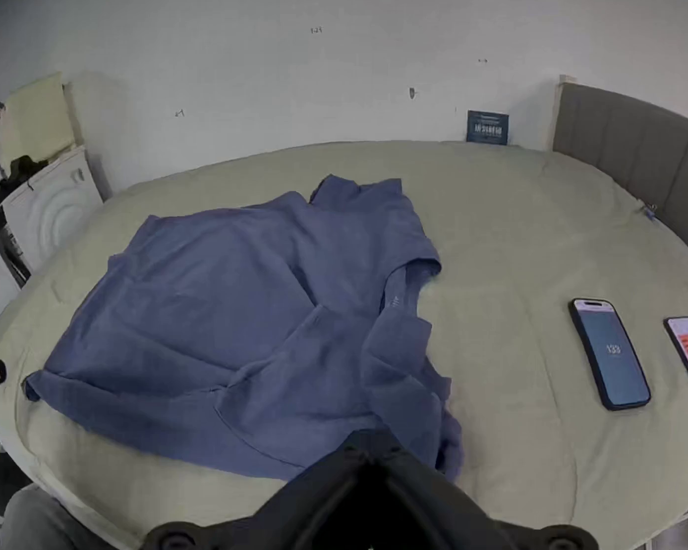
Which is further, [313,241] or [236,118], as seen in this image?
[236,118]

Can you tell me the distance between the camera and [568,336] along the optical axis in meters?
0.24

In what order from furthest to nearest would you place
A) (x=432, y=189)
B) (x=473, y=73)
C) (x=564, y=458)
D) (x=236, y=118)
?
1. (x=236, y=118)
2. (x=473, y=73)
3. (x=432, y=189)
4. (x=564, y=458)

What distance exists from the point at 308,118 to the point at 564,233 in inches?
39.81

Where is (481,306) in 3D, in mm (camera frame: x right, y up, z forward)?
(156, -34, 294)

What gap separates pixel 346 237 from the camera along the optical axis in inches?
15.97

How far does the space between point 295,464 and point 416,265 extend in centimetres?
26.0

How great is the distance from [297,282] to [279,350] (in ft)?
0.33

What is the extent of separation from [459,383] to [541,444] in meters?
0.10

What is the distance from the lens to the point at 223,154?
1.15m

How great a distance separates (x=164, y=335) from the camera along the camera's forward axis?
0.31 meters

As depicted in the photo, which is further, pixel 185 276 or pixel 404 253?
pixel 185 276

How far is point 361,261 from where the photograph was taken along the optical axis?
1.197 ft

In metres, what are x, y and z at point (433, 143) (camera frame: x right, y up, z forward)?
(0.316, 0.492, 0.936)

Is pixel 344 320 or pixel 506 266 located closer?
pixel 344 320

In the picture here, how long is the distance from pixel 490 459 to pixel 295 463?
154mm

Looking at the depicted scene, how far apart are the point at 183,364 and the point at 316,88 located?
108.1 centimetres

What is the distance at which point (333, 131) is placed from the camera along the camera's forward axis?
1066 millimetres

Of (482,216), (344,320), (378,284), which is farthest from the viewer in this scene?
(482,216)

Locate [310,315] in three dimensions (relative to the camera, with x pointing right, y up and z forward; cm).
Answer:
(-3.6, -4.2, 29.6)

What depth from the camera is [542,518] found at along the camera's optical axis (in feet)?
0.39

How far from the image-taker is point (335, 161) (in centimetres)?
79.1

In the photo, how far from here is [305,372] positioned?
24.1 centimetres
